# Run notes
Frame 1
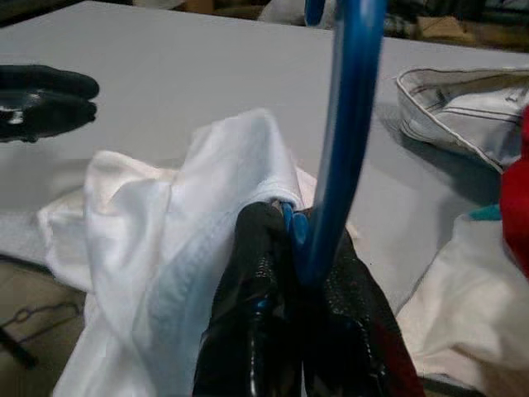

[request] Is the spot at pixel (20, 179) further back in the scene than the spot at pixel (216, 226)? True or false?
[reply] true
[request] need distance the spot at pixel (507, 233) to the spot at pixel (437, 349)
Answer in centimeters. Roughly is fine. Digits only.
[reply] 11
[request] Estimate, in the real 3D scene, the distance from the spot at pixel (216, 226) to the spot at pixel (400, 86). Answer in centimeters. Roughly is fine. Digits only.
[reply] 34
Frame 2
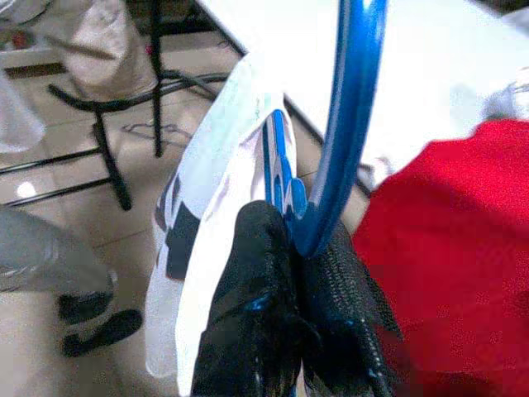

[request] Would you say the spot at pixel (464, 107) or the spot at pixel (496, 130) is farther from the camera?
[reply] spot at pixel (464, 107)
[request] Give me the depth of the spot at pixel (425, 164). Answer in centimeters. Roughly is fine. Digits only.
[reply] 25
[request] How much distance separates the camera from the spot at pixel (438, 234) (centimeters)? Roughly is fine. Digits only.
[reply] 25
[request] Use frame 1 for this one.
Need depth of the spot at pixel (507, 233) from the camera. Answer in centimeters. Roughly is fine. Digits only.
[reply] 24
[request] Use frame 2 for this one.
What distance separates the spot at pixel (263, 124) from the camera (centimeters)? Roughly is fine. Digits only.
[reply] 15
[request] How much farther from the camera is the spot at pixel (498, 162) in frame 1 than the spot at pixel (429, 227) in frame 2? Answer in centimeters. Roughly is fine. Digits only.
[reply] 6
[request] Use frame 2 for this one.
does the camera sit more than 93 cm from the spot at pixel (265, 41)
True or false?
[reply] false
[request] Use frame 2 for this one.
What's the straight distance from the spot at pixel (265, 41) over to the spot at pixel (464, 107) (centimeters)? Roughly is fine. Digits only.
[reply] 29
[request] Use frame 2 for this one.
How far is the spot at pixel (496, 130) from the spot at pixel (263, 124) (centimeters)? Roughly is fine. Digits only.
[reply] 23
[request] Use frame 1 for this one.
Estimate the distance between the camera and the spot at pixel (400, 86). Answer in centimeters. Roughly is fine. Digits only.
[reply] 37
